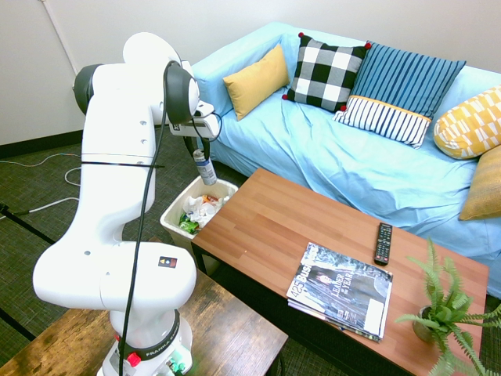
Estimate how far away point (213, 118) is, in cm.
104.1
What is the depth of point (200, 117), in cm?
101.4
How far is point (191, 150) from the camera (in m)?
1.151
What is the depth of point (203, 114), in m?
1.005
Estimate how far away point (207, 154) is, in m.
1.139
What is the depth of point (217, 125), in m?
1.057
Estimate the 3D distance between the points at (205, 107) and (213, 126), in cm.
6.7
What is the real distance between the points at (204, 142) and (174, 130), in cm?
12.7
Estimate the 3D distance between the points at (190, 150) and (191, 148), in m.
0.010
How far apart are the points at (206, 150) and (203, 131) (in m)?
0.082
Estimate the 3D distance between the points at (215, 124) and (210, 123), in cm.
2.4
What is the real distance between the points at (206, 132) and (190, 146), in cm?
11.6
